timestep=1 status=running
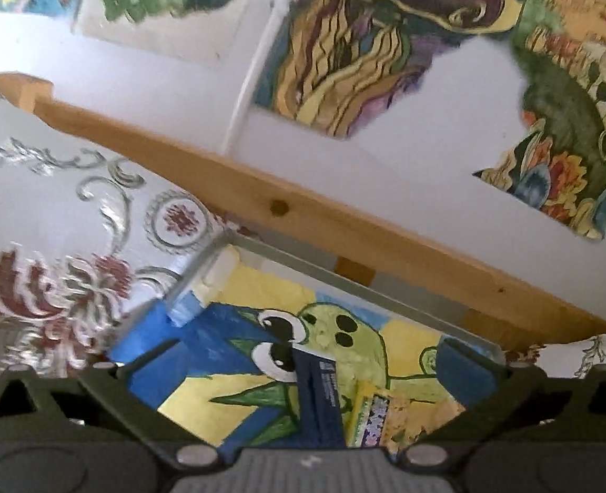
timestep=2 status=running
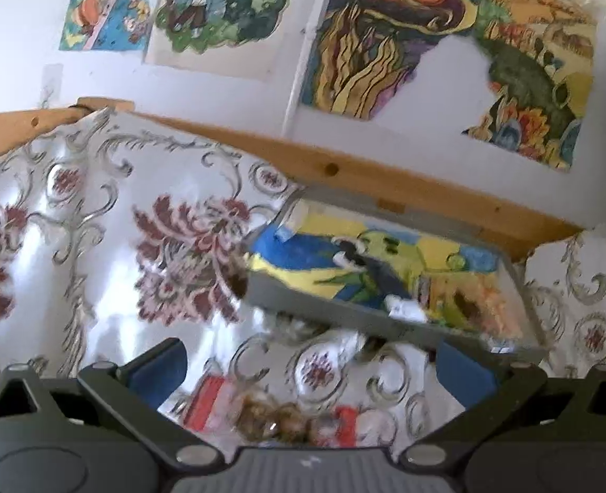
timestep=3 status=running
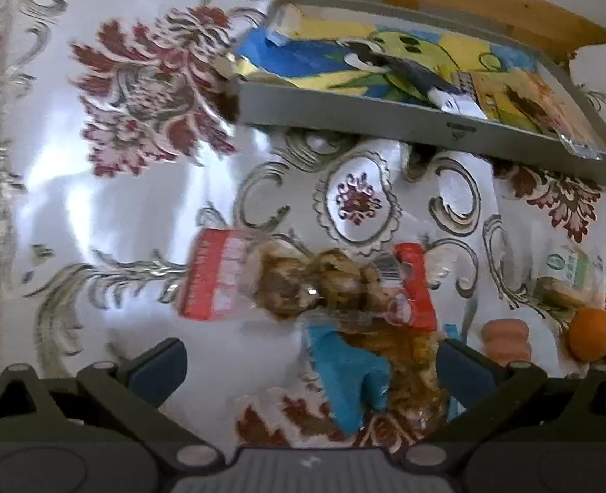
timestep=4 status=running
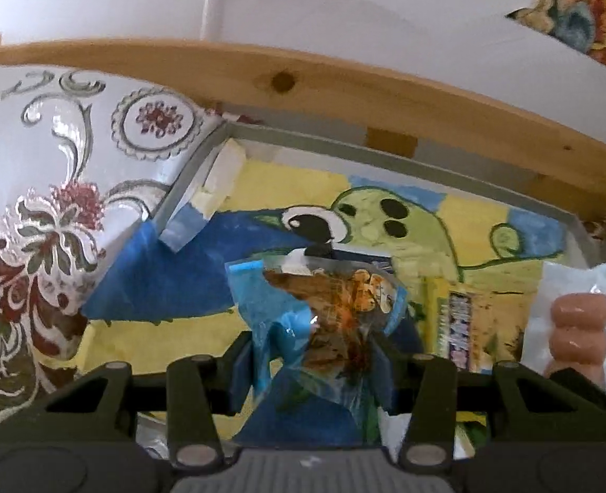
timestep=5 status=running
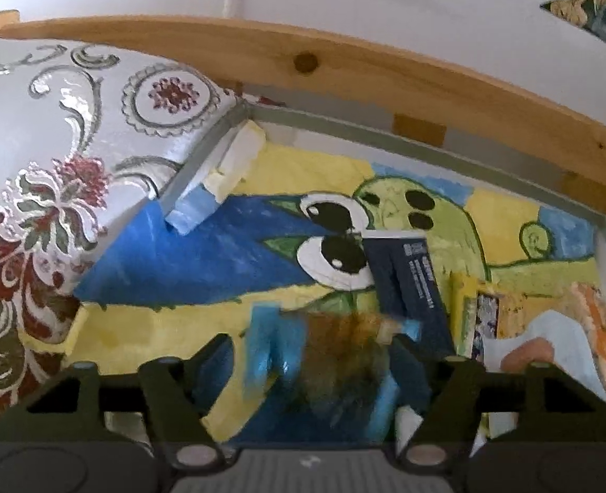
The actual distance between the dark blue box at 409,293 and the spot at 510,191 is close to 16.2 cm.
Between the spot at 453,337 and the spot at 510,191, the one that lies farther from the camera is the spot at 510,191.
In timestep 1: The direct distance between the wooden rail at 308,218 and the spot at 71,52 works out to 43.8 cm.
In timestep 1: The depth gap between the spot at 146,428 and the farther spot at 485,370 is 3.2 cm.
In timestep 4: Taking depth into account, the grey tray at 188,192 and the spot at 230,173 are 5.3 cm apart.
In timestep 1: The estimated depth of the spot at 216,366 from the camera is 31.7 cm.
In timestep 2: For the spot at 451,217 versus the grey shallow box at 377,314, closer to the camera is the grey shallow box at 377,314.
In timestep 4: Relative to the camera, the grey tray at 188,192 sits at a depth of 27.1 cm.
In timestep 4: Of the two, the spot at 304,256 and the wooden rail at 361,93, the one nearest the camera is the spot at 304,256.
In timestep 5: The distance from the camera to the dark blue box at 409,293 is 22.2 cm.
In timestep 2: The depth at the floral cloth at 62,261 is 33.1 cm.
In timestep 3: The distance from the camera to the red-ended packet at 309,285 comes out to 21.0 cm.
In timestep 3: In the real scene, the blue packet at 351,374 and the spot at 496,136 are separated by 20.7 cm, point to point.
